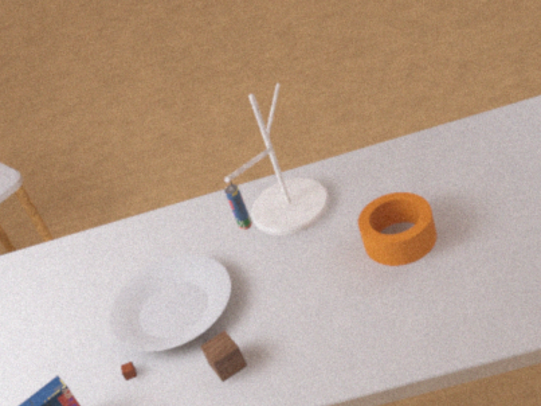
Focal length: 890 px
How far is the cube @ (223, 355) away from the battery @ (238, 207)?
My estimate is 21 cm.
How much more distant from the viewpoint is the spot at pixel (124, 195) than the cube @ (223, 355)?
The spot at pixel (124, 195) is 169 cm farther back.
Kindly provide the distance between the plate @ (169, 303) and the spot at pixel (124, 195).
It comes to 157 cm.
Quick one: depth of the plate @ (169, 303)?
About 138 cm from the camera.
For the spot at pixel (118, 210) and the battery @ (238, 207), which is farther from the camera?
That's the spot at pixel (118, 210).
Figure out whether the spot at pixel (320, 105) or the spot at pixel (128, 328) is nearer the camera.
I'd say the spot at pixel (128, 328).
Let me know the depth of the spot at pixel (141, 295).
Roughly 140 cm from the viewpoint.
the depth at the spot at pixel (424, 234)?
129 cm, roughly.
